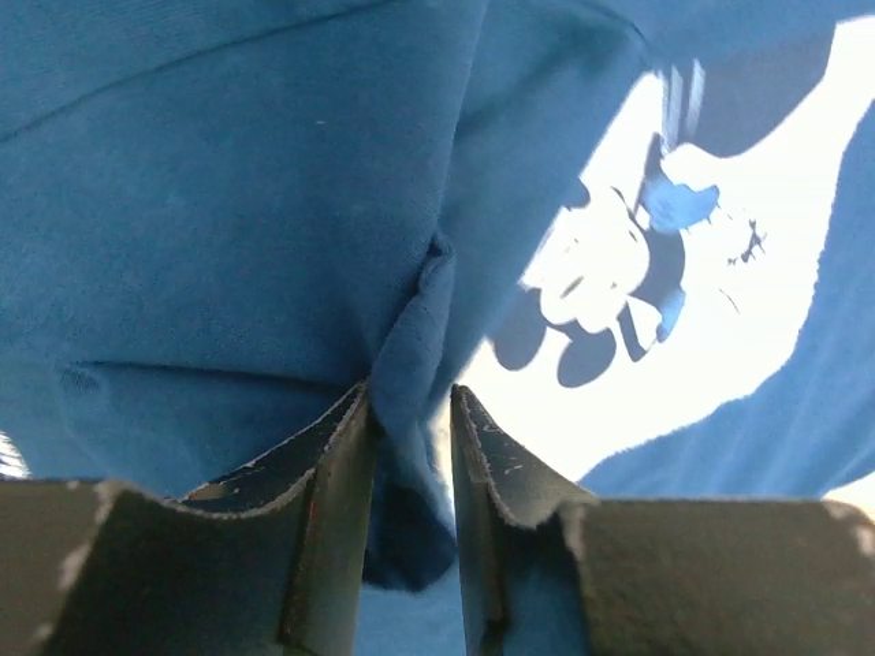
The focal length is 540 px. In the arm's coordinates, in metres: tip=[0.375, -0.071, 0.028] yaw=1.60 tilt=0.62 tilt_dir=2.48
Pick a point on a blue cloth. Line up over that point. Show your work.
Blue cloth: at (271, 204)
Going straight down, the gripper lands at: (406, 385)
Error right in the picture ≈ -0.030 m
Error up in the picture ≈ 0.050 m
Picture right, in the arm's axes = (cos(yaw), sin(yaw)) = (cos(1.60), sin(1.60)) = (-0.029, 1.000)
Picture up, in the arm's axes = (-sin(yaw), cos(yaw)) = (-1.000, -0.029)
Move = error right × picture right + error up × picture up = -0.030 × (-0.029, 1.000) + 0.050 × (-1.000, -0.029) = (-0.049, -0.031) m
New position = tip + move = (0.375, -0.071) + (-0.049, -0.031) = (0.326, -0.102) m
Distance to move = √((-0.049)² + (-0.031)²) = 0.058 m
Lined up to begin with (within 0.02 m)? 0.058 ≥ 0.02, so no
